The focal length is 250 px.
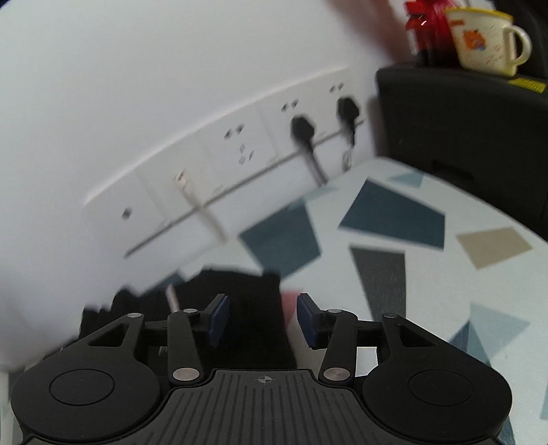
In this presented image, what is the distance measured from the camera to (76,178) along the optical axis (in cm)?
25.8

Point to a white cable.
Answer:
(202, 209)

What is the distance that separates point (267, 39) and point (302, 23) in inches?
2.57

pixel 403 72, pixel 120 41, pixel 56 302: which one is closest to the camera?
pixel 120 41

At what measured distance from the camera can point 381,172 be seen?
1.153ft

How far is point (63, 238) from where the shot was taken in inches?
10.99

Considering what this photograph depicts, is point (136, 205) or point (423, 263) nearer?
point (423, 263)

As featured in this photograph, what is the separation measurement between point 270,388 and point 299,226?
284 millimetres

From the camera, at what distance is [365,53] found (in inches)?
12.43

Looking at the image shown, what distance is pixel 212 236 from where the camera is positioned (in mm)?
365

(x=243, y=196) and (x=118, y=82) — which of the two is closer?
(x=118, y=82)

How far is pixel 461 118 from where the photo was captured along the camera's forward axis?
0.213m

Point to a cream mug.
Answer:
(486, 38)

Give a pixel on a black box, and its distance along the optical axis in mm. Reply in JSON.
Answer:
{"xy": [462, 130], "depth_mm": 220}

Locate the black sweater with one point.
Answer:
(250, 308)

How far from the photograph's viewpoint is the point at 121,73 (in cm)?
22.6

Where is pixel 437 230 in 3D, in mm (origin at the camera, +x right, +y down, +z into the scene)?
(191, -8, 233)

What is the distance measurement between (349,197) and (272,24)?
0.265 meters

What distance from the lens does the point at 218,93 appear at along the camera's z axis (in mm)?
282

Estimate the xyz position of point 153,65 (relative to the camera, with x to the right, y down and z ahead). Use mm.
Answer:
(-127, -205, 237)

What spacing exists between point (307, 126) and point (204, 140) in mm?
143
